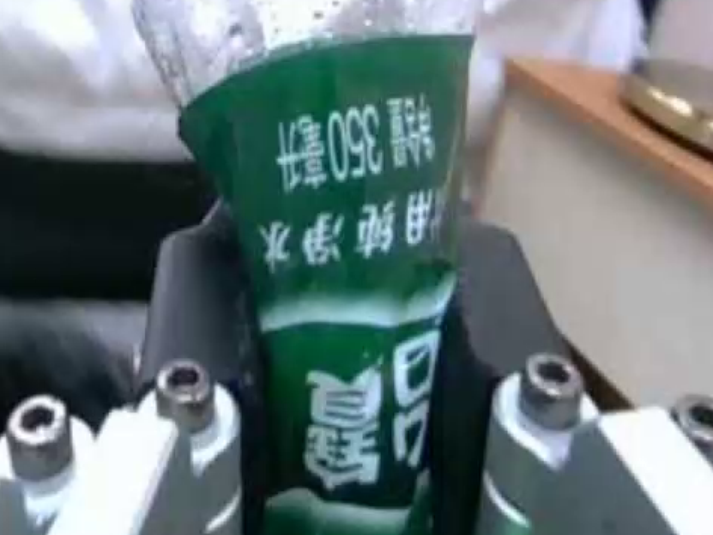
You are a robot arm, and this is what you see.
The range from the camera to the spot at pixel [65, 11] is 0.594 metres.
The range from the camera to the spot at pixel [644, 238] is 0.677 metres.
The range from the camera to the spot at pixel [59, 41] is 0.598 metres.
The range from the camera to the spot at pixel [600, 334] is 0.716 metres.
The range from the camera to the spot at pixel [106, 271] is 0.714 metres.
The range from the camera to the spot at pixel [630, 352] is 0.692 metres.
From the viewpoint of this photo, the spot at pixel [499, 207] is 0.822 metres away.
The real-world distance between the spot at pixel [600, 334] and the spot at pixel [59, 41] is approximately 0.525 metres.
